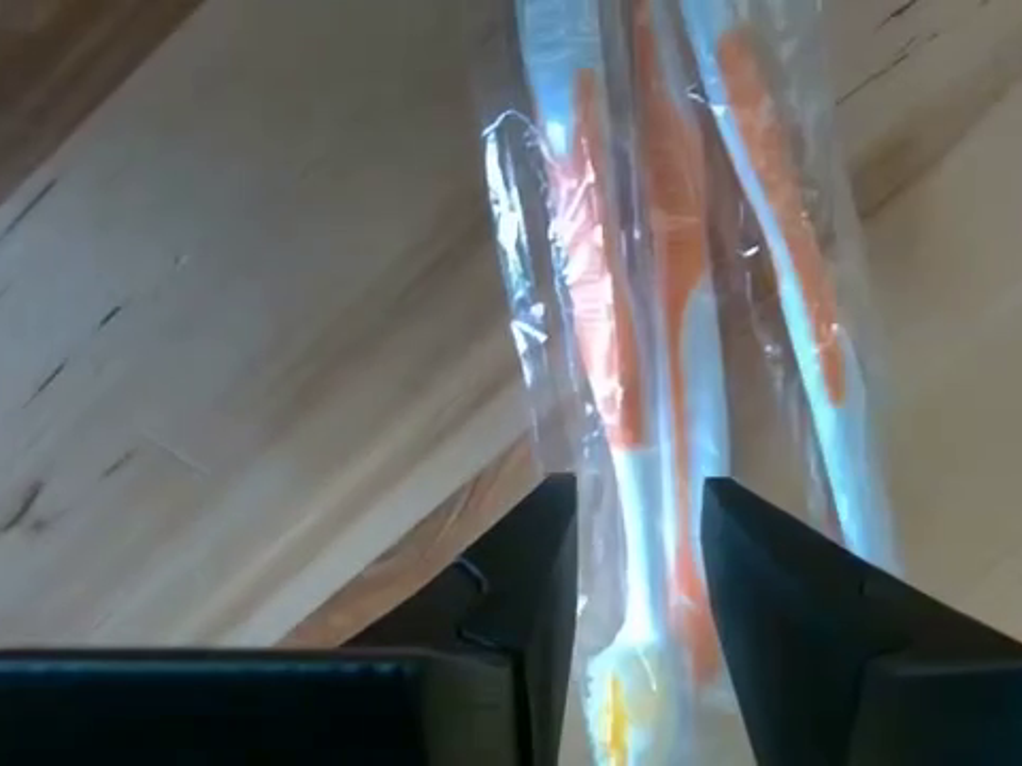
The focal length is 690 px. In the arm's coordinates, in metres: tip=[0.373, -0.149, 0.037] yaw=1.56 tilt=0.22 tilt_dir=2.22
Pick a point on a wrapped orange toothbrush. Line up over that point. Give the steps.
Wrapped orange toothbrush: pixel (620, 364)
Where the gripper would land: (617, 481)
Offset right in the picture ≈ 0.000 m
Offset up in the picture ≈ 0.021 m
Picture right, in the arm's axes = (cos(yaw), sin(yaw)) = (cos(1.56), sin(1.56)) = (0.011, 1.000)
Picture up, in the arm's axes = (-sin(yaw), cos(yaw)) = (-1.000, 0.011)
Move = offset right × picture right + offset up × picture up = 0.000 × (0.011, 1.000) + 0.021 × (-1.000, 0.011) = (-0.021, 0.000) m
Target = tip + move = (0.373, -0.149) + (-0.021, 0.000) = (0.352, -0.149) m
Length of the move = √((-0.021)² + 0.000²) = 0.021 m
Already lined up (within 0.02 m)? 0.021 ≥ 0.02, so no
